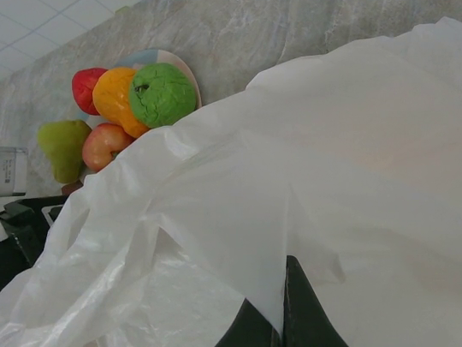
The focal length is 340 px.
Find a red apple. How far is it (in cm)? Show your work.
Location: (108, 139)
Opposite edges: (84, 161), (121, 127)
Apparent span = sqrt((121 - 84)^2 + (161 - 127)^2) = 50 px
True span: about 5.7 cm
Distance from the camera = focal length * true span / apparent span = 340 * 5.7 / 50 = 38.8 cm
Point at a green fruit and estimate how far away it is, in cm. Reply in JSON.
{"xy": [62, 139], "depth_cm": 40.7}
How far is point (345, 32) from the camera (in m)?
0.328
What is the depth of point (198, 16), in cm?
43.6
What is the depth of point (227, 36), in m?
0.402
